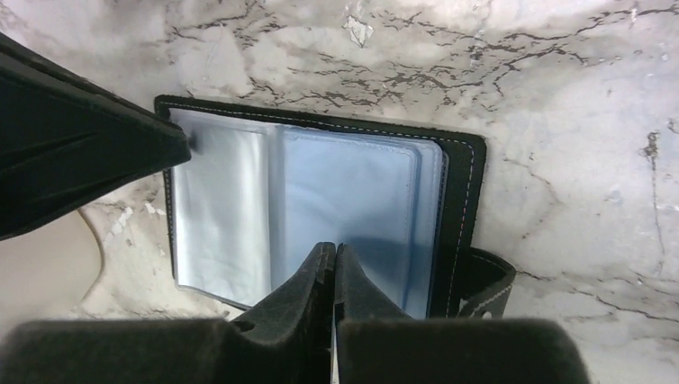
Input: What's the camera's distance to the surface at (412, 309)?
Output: 15.0 centimeters.
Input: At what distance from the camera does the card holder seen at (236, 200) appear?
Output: 18.2 centimeters.
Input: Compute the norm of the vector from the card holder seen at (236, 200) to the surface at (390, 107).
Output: 8.5 centimeters.
